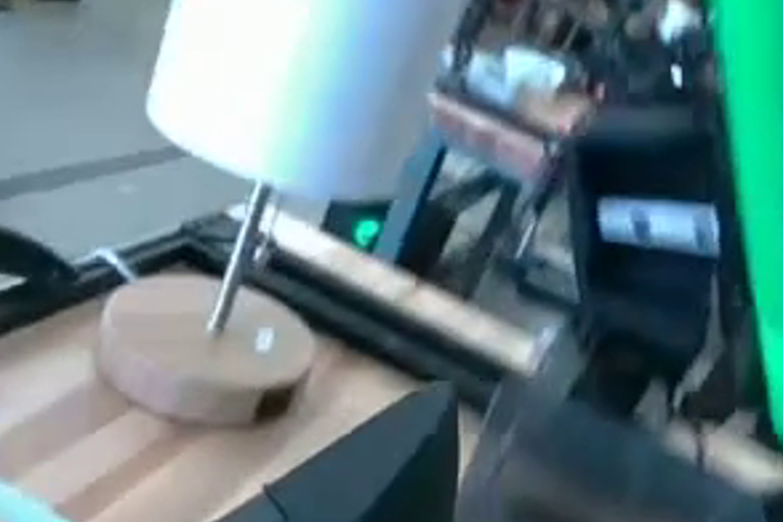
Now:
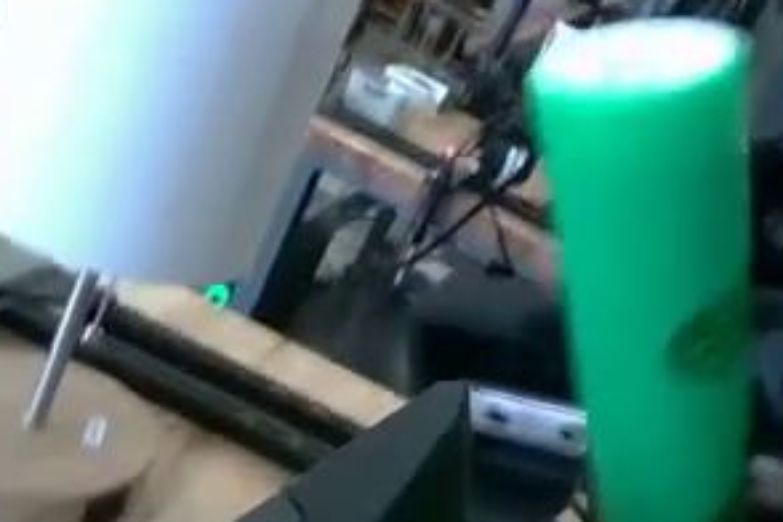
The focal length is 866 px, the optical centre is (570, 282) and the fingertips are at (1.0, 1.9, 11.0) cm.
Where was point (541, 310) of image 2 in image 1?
[679, 133]
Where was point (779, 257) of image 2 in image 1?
out of view
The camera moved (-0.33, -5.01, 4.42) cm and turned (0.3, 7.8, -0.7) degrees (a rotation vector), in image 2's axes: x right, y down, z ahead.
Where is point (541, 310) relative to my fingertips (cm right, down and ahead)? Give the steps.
Same point in image 1: (679, 133)
Lens distortion: small
With the camera's turn undone = (679, 133) rotated by (-0.3, -7.8, 0.7) degrees = (562, 139)
Parallax in y = 139 - 310 = -171 px
Pixels from centre = 139 - 282 = -143 px
Depth = (focal length · move down - pixels from centre · move ahead) / parallax = (866 · (-5.01) - (-143) · 4.42) / (-171) = (-4338.66 - (-632.06)) / (-171) = -3706.6 / (-171) = 21.7 cm
Right of the camera = (x - centre x) · depth / focal length = (541 - 570) · 21.7 / 866 = -0.7 cm
Down from the camera = (y - centre y) · depth / focal length = (310 - 282) · 21.7 / 866 = 0.7 cm
Offset = (right, down, depth) - fingertips = (-0.7, 0.7, 21.7) - (1.0, 1.9, 11.0) = (-1.7, -1.2, 10.7) cm
If I closed now, would that point be between the fingertips? no
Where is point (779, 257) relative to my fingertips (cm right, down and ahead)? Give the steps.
Same point in image 1: out of view, so can't triangulate
Depth by eye ≈ 19.1 cm
Right of the camera = (x - centre x) · depth / focal length = (779 - 570) · 19.1 / 866 = 4.6 cm
Down from the camera = (y - centre y) · depth / focal length = (257 - 282) · 19.1 / 866 = -0.6 cm
Offset = (right, down, depth) - fingertips = (4.6, -0.6, 19.1) - (1.0, 1.9, 11.0) = (3.6, -2.5, 8.1) cm
If I closed now, would that point be between the fingertips? no
